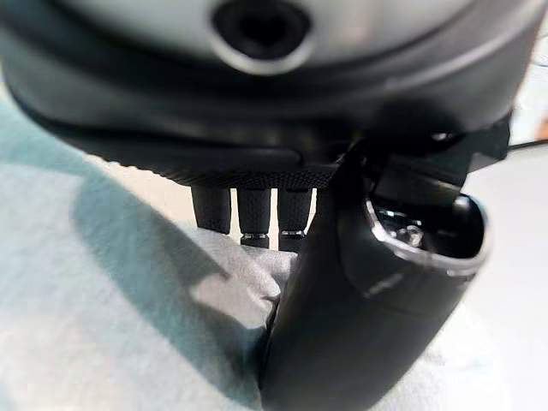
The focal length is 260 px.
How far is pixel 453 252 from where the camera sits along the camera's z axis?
0.07 m

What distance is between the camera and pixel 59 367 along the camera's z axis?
7.0cm

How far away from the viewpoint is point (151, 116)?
0.189 feet

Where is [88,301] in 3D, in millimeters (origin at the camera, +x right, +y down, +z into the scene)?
(-64, 28, 84)

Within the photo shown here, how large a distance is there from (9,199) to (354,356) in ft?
0.42

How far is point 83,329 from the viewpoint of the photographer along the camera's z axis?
3.11 inches

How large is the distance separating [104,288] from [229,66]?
84mm

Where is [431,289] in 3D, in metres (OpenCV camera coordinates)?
(0.035, 0.018, 0.062)

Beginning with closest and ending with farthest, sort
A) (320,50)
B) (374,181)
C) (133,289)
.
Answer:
(320,50)
(374,181)
(133,289)

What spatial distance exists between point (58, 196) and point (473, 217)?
0.468ft

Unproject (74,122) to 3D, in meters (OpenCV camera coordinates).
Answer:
(-0.049, -0.022, 0.060)

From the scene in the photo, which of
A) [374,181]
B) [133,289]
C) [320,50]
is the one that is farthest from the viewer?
[133,289]

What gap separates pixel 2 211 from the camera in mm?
88

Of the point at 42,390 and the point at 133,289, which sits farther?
the point at 133,289

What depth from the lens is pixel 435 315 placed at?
0.07 metres

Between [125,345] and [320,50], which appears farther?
[125,345]

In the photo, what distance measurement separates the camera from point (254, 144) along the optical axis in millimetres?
62

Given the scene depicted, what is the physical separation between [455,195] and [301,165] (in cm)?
4.1

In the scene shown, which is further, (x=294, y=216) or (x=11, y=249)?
(x=294, y=216)

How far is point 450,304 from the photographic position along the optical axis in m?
0.07

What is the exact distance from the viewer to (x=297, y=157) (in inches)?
2.58

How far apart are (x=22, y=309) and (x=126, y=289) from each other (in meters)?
0.03

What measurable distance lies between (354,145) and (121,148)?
0.06 meters
